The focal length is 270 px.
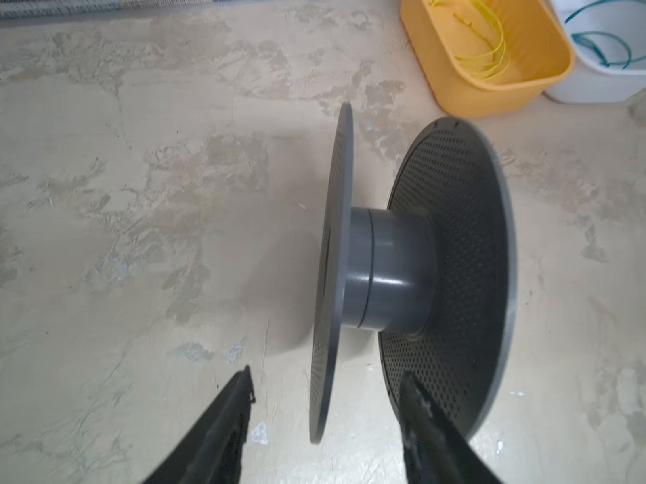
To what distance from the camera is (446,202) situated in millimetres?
152

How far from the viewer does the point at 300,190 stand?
32.2cm

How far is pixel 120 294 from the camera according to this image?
0.915 feet

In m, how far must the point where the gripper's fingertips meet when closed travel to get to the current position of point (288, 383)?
0.190

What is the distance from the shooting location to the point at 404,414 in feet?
0.313

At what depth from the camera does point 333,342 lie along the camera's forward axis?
115 millimetres

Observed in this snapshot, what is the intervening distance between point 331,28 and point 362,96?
12.7 cm

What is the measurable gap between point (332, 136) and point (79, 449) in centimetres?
38.6

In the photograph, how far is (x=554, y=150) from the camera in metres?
0.362

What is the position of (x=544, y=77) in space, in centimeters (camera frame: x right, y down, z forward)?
(29.5, -20.6, 35.2)

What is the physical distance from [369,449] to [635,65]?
60.0 cm

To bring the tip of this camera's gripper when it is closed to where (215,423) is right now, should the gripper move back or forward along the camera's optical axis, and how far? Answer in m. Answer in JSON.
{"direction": "back", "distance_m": 0.024}

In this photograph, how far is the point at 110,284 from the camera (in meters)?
0.281

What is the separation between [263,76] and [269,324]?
12.04 inches

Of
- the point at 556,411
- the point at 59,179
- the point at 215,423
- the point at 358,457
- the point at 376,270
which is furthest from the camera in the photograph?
the point at 59,179

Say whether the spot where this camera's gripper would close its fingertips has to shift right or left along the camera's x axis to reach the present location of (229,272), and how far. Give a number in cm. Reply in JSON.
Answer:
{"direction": "left", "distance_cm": 10.0}

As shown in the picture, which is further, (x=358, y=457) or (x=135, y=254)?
(x=135, y=254)

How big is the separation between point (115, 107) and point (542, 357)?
1.860 feet

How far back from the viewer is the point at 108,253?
0.949 ft

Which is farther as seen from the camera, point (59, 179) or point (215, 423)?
point (59, 179)

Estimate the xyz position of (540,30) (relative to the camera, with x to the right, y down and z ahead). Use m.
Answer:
(0.290, -0.265, 0.350)

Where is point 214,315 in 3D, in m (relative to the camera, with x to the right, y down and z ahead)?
(-0.110, 0.069, 0.278)

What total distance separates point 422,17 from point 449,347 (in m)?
0.393

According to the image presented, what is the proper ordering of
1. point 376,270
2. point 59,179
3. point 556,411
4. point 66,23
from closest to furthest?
point 376,270 → point 556,411 → point 59,179 → point 66,23

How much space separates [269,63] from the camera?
0.375 metres

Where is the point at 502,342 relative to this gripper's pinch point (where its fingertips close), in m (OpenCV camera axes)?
(0.068, -0.013, 0.008)

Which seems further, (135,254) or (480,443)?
(135,254)
